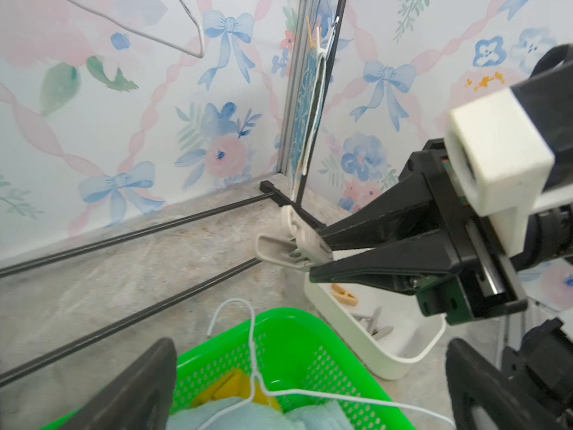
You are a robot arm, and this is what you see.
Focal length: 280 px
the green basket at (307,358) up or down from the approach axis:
down
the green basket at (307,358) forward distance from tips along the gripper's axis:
6.9 inches
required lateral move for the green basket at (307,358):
left
